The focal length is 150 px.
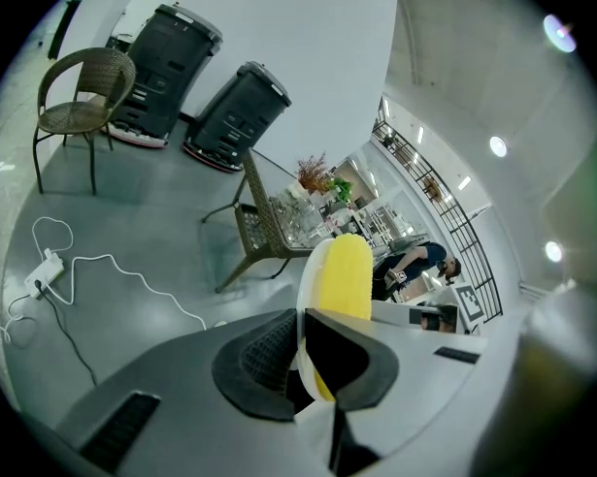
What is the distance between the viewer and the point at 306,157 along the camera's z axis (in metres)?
2.843

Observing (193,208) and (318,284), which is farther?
(193,208)

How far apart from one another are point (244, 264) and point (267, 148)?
2.264m

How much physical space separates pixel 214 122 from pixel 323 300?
1.609m

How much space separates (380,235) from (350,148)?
2.803 m

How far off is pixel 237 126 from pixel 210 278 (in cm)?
134.3

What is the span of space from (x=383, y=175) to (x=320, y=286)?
5.693 metres

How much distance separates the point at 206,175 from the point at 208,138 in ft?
1.198

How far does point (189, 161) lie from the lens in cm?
112.6

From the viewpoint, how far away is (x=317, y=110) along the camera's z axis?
1.916 meters

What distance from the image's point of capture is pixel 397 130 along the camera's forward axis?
166.50 inches

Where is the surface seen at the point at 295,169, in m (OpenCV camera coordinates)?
(-0.063, -1.517, 3.025)

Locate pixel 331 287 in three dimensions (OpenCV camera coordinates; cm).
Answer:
(2.7, 4.1, 11.7)

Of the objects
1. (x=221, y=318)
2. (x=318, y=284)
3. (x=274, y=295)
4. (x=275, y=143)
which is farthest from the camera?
(x=275, y=143)

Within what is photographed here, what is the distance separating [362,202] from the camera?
478.1 cm

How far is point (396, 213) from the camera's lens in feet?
14.138

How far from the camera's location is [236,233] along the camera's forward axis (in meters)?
1.209

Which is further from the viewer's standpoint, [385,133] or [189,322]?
[385,133]

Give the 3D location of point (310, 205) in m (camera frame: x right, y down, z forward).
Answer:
(0.083, -0.238, 1.024)

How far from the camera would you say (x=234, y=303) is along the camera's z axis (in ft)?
2.884

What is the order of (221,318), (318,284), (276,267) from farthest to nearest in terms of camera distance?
(276,267) → (221,318) → (318,284)

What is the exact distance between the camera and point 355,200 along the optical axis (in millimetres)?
5020

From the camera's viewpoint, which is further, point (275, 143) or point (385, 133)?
point (385, 133)
